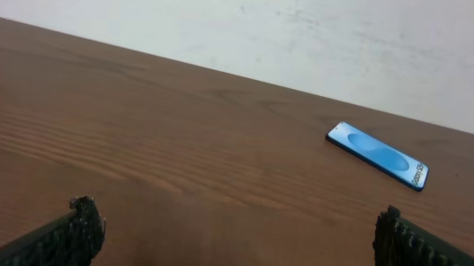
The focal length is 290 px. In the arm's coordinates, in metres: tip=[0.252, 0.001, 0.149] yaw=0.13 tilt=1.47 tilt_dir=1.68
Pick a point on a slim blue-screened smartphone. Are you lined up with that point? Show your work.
Slim blue-screened smartphone: at (397, 164)
Going straight down, the gripper lands: below the picture
Error right in the picture ≈ 0.285 m
Error up in the picture ≈ 0.283 m
Picture right, in the arm's axes = (cos(yaw), sin(yaw)) = (cos(0.13), sin(0.13)) = (0.992, 0.130)
Picture up, in the arm's axes = (-sin(yaw), cos(yaw)) = (-0.130, 0.992)
Move = error right · picture right + error up · picture up = 0.285 · (0.992, 0.130) + 0.283 · (-0.130, 0.992) = (0.246, 0.318) m
Target = tip + move = (0.252, 0.001) + (0.246, 0.318) = (0.498, 0.319) m
Length of the move = √(0.246² + 0.318²) = 0.402 m
Lined up (within 0.02 m)? 0.402 ≥ 0.02, so no
